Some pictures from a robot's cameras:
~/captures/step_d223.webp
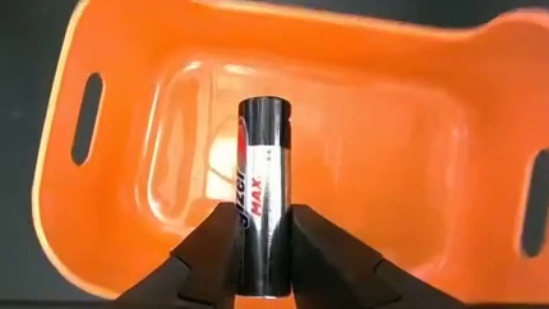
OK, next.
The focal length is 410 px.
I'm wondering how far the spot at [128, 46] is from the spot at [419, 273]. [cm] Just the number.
14.4

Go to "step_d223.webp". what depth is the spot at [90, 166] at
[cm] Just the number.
14.8

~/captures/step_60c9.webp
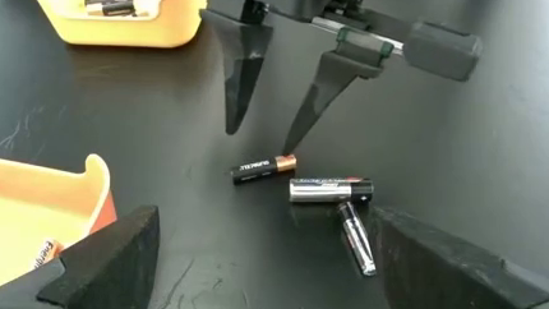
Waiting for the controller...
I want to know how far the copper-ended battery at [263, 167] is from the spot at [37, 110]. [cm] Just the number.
20.5

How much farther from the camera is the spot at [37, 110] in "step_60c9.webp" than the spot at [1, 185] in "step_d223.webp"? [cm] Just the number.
14.7

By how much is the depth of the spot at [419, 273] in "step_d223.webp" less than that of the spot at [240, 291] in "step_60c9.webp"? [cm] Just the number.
5.9

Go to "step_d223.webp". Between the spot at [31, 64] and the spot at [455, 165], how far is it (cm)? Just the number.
19.6

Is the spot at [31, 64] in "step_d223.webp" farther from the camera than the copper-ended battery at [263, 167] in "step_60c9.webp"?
no

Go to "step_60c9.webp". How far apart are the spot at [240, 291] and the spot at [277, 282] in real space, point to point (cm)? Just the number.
2.1

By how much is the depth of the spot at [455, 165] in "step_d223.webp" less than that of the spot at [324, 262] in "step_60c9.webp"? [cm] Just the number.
7.1

